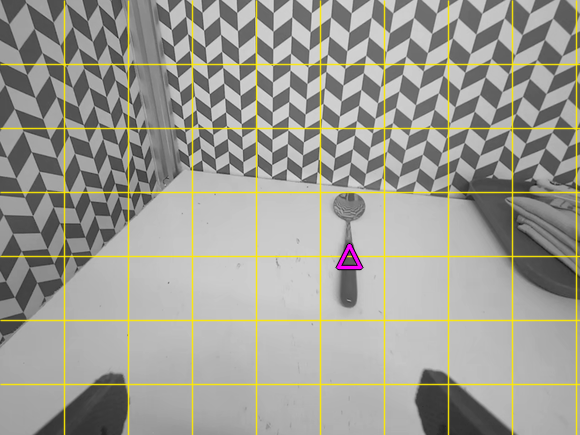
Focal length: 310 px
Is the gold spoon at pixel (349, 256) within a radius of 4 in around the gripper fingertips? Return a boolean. false
